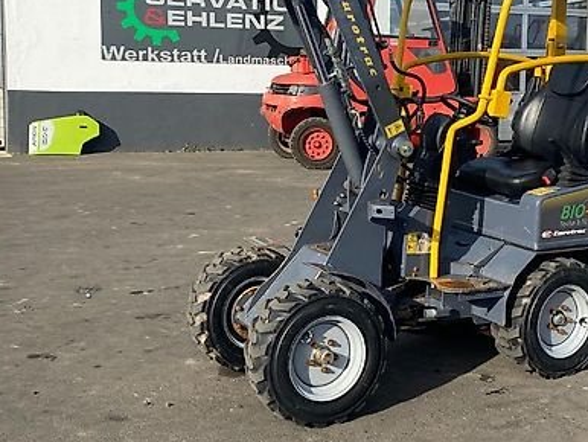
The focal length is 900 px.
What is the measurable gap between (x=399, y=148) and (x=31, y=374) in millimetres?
2282

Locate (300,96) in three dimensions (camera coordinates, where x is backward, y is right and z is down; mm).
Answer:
(-13602, 109, -1882)

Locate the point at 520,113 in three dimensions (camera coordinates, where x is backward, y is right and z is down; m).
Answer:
(-5.18, 1.31, -0.62)

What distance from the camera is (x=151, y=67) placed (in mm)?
15929

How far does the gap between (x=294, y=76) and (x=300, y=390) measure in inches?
401

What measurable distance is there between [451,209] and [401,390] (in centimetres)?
110

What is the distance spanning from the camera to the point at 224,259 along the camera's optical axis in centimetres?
492

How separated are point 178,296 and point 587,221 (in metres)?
2.86

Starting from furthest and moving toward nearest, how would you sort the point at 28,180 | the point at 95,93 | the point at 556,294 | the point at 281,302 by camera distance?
the point at 95,93 → the point at 28,180 → the point at 556,294 → the point at 281,302

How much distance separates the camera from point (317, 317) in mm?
4064

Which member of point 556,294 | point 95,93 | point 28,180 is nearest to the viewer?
point 556,294

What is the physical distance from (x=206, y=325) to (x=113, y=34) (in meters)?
11.8

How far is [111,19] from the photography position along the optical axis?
1559 cm

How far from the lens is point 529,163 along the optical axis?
515 centimetres

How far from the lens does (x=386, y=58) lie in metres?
5.10

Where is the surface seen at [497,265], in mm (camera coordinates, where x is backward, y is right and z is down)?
(-4853, 1097, 240)

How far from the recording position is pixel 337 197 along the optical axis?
15.9ft

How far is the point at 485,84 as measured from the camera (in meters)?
4.48

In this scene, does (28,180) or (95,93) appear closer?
(28,180)

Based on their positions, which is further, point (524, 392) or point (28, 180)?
point (28, 180)

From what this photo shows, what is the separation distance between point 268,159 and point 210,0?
3288 mm

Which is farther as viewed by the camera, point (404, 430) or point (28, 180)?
point (28, 180)

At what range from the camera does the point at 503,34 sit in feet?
14.6
